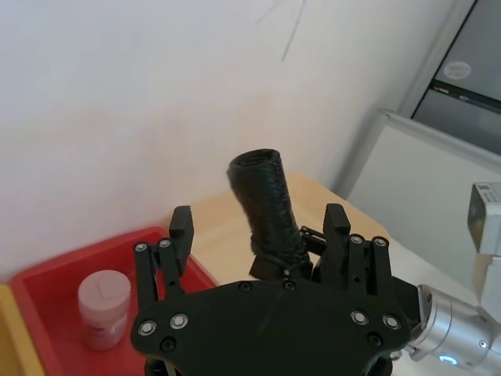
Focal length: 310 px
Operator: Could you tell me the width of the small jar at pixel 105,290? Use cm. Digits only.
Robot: 4.6
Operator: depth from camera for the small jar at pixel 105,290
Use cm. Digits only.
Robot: 31.7
